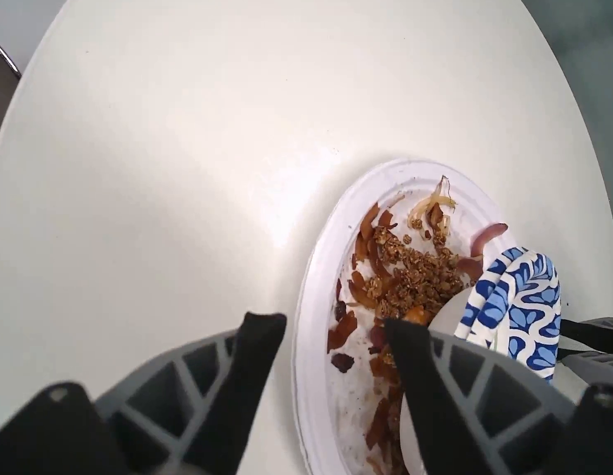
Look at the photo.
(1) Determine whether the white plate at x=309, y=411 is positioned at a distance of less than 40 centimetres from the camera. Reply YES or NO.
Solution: YES
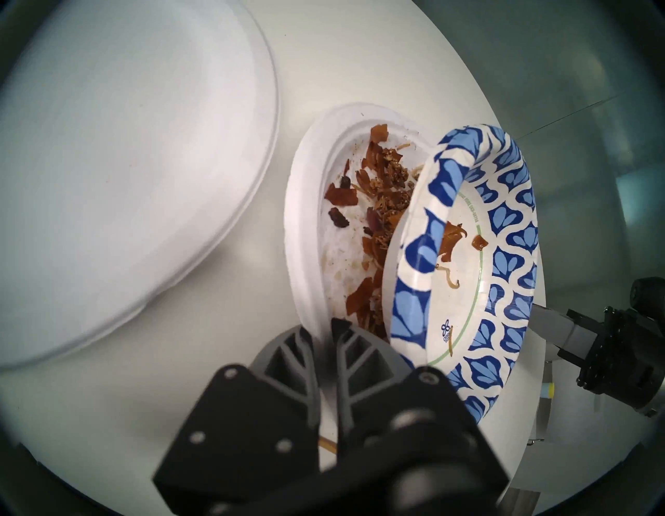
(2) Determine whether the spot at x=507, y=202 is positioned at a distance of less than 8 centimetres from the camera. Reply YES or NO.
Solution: NO
